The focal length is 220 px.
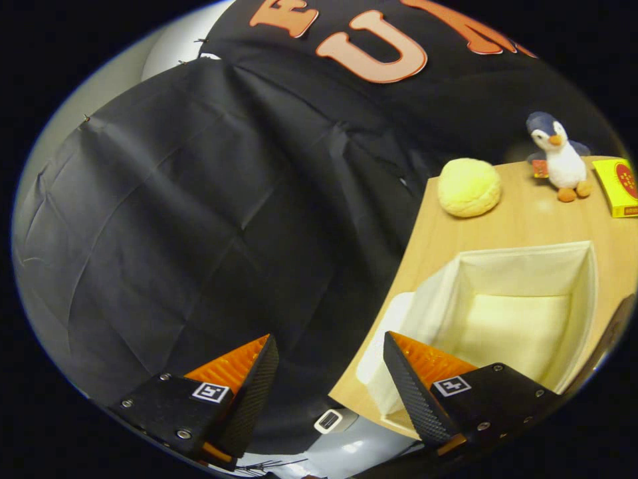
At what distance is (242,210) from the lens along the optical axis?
71.9cm

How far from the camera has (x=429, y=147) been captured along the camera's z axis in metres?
0.764

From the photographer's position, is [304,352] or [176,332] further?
[304,352]

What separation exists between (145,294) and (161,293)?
64 millimetres

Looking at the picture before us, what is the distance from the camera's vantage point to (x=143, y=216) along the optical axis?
0.529 m

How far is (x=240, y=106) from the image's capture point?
677 mm

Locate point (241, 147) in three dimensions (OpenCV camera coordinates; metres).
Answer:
(-0.285, -0.388, 0.699)

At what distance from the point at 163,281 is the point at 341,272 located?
709 millimetres

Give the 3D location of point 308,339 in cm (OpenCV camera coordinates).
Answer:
(-4.7, 47.9, 82.5)

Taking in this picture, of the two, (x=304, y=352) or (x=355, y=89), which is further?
(x=304, y=352)

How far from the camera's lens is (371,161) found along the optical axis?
0.868 metres

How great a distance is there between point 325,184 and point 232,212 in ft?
1.339

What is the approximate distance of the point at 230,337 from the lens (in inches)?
26.42

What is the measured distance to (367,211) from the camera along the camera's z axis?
0.946 m

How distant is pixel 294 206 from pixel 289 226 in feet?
0.295

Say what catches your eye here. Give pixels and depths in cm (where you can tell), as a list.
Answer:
- light wooden tabletop [534, 220]
- small plush penguin [560, 158]
- flat yellow carton [621, 186]
- round yellow plush ball [468, 186]: 42.7 cm

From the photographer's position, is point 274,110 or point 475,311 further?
point 274,110

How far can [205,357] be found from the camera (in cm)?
60.9
